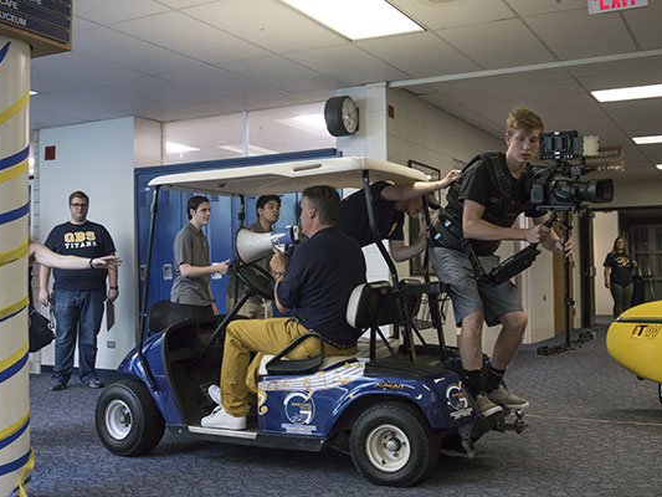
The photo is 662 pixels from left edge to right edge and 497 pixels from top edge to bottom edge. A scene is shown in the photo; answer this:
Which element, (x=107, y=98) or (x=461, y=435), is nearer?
(x=461, y=435)

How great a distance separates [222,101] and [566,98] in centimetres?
358

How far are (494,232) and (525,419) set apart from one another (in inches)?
78.9

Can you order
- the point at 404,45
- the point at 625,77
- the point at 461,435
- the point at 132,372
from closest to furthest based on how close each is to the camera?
the point at 461,435 < the point at 132,372 < the point at 404,45 < the point at 625,77

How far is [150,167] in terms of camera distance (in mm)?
8085

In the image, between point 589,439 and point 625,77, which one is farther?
point 625,77

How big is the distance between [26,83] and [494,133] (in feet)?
25.9

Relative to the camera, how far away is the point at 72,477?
3858 mm

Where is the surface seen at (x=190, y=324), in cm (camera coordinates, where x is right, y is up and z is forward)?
(-81, -44, 444)

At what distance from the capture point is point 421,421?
11.6 ft

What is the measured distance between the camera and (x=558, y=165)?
383 centimetres

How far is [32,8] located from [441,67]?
4.29 meters

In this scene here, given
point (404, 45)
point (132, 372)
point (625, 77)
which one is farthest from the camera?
point (625, 77)

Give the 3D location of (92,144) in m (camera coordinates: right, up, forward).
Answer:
(-2.61, 1.14, 8.43)

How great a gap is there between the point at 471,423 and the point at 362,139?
3.97 m

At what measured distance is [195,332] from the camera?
4474 mm

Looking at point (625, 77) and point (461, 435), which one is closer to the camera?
point (461, 435)

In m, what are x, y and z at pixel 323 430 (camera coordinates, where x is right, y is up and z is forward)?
(-0.04, -0.87, 3.70)

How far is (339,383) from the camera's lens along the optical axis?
368 centimetres

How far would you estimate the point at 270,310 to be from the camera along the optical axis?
6960 mm

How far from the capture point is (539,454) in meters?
4.24

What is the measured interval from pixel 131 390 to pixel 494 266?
2095 mm

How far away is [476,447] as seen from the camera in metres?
4.37
